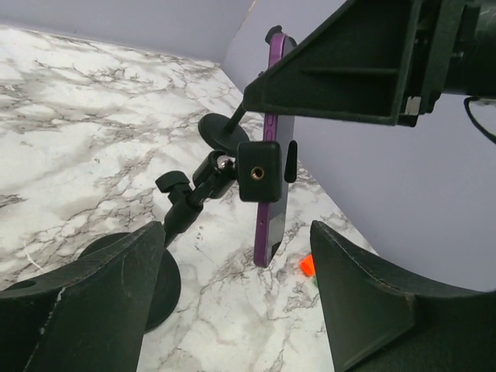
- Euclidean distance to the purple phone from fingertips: 0.068 m
